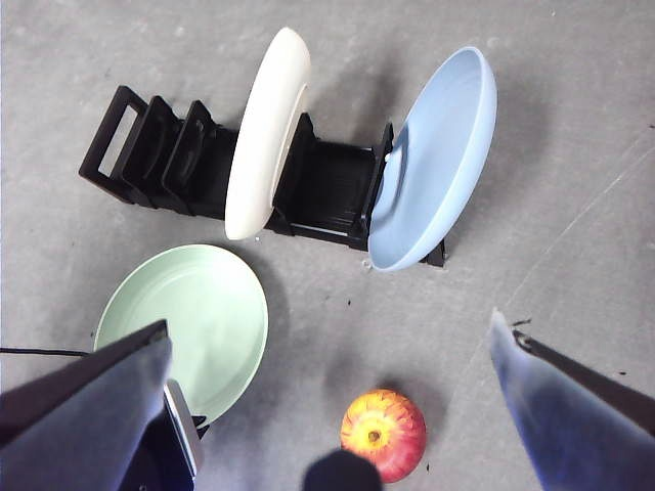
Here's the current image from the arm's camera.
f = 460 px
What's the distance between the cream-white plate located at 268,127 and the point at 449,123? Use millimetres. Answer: 166
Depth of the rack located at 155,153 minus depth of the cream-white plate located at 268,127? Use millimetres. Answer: 212
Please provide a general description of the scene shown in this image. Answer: The image presents a downward view of a grey surface on which a black rack holds a cream-white plate and a light blue plate. A pale green plate lies outside the rack, and a red and yellow apple rests nearby. Parts of a gripper are visible along the lower edges of the image.
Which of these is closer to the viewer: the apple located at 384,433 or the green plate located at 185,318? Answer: apple
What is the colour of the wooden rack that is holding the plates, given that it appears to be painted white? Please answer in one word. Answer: Black
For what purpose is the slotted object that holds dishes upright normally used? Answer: It is normally used to store or dry plates in an upright position.
